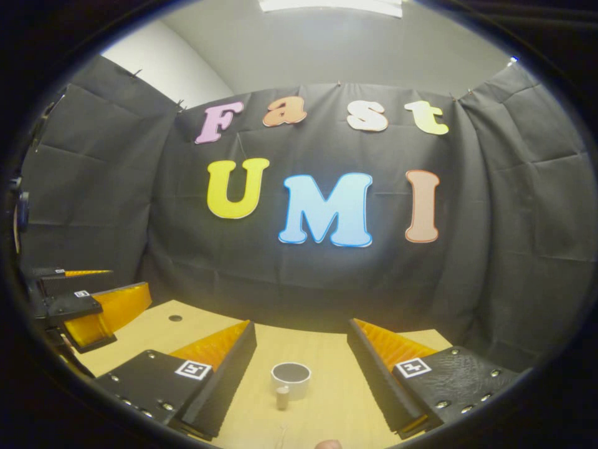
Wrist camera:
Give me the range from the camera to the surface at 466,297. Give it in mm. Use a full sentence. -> From the lens, the surface at 466,297 is about 559mm away.
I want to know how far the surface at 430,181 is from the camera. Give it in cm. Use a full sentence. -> The estimated depth of the surface at 430,181 from the camera is 65.8cm.
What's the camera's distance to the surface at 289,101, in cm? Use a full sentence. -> Seen from the camera, the surface at 289,101 lies at a depth of 90.7cm.
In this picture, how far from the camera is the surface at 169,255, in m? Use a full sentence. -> The surface at 169,255 appears at a camera distance of 0.887m.
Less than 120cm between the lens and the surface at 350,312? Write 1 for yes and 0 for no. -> 1
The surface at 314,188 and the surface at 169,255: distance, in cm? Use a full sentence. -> distance from the surface at 314,188 to the surface at 169,255 is roughly 83.2cm
